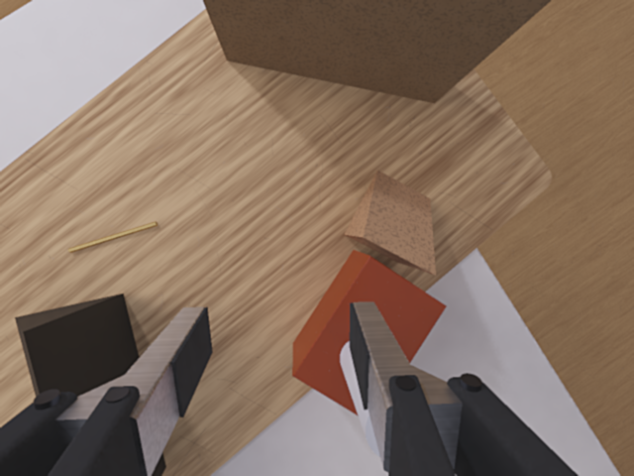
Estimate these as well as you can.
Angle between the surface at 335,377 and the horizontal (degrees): 0 degrees
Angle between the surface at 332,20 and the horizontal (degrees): 90 degrees
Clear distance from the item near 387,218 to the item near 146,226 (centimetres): 12.7 centimeters
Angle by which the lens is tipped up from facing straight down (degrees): 4 degrees
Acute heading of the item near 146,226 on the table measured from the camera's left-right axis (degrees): 18 degrees
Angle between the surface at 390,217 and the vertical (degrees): 39 degrees
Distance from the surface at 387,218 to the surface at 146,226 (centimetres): 15.7 centimeters
